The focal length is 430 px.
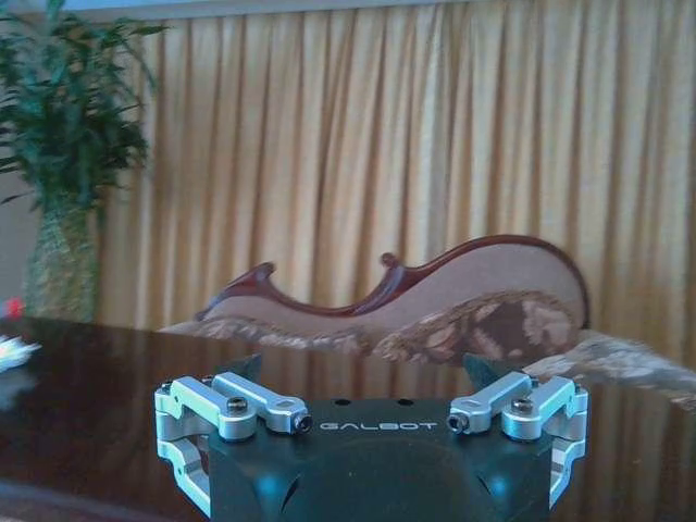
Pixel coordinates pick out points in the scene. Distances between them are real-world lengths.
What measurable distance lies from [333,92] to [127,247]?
1.608m

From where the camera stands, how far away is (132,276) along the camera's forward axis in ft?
8.880

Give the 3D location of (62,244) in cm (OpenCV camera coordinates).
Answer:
(-133.6, -9.1, 200.8)

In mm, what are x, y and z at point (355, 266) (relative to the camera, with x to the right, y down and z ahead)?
(65, 20, 2403)

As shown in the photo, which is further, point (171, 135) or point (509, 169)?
point (171, 135)

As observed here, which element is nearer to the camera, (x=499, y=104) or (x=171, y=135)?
(x=499, y=104)

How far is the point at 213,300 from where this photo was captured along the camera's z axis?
197.9 centimetres

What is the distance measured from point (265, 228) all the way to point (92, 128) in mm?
998

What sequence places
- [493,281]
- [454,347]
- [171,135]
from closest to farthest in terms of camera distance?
[454,347] < [493,281] < [171,135]

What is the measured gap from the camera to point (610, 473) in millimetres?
346

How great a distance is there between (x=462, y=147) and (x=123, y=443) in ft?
7.422

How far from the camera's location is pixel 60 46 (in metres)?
2.055

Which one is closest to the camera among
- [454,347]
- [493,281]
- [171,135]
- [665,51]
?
[454,347]

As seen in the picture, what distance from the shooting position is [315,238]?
8.012 feet

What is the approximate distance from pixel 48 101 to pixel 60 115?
69mm

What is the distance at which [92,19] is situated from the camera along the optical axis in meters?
2.539

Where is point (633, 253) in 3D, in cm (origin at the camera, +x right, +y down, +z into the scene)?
(147.4, -4.7, 215.0)

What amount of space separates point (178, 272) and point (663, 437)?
2596 mm

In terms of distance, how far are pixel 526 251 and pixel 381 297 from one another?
0.623m

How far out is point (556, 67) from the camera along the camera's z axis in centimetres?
221.0

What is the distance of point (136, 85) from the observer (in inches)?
104.91

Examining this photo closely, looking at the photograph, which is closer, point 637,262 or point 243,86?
point 637,262

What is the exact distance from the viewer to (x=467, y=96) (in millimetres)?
2294
